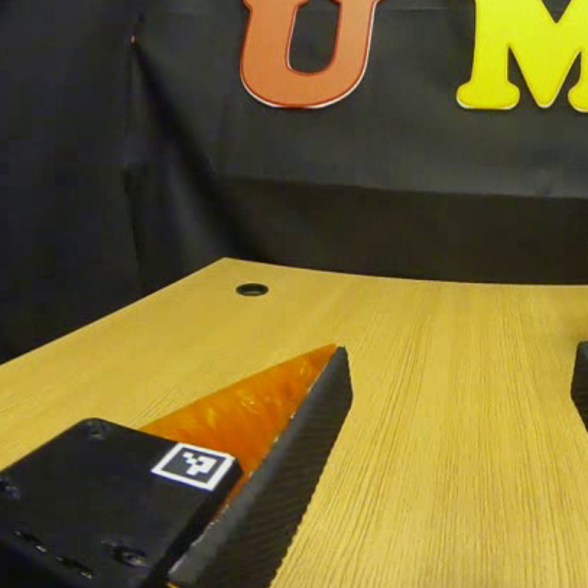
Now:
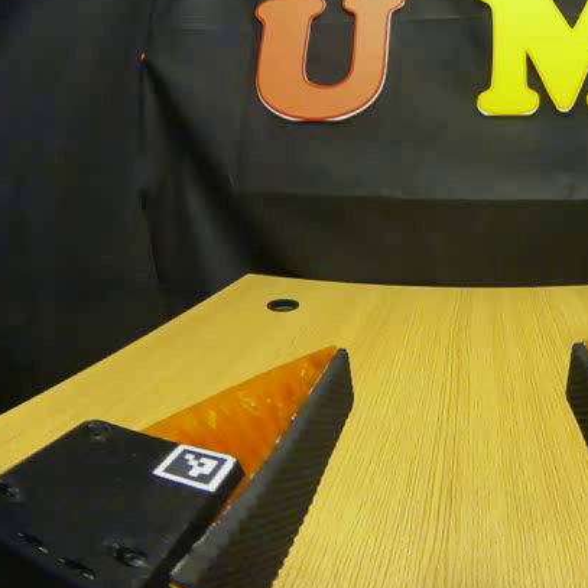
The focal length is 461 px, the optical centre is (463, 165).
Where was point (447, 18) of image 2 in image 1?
[431, 9]
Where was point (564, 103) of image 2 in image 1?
[544, 98]
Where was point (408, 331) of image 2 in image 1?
[377, 322]
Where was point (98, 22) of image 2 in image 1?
[90, 5]
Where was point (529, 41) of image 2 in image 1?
[512, 34]
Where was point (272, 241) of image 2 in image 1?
[248, 226]
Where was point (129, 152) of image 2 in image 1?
[114, 134]
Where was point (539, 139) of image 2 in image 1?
[518, 134]
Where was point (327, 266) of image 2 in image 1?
[300, 253]
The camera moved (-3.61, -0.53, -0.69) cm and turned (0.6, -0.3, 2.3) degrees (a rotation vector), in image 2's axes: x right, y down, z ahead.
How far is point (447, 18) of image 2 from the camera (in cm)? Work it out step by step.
Match in image 1: (431, 9)
Lens distortion: too large to triangulate
Depth by eye ≈ 80.5 cm
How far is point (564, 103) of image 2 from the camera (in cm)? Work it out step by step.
Match in image 1: (544, 98)
Lens distortion: too large to triangulate
Depth by eye ≈ 79.8 cm
